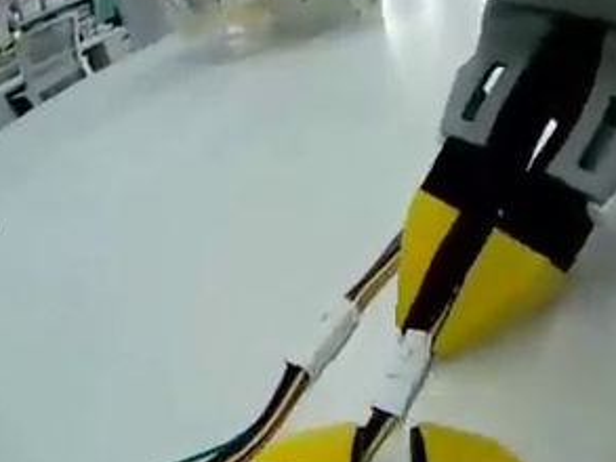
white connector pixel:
column 400, row 374
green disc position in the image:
no green disc visible
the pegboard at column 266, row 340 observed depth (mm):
not in this picture
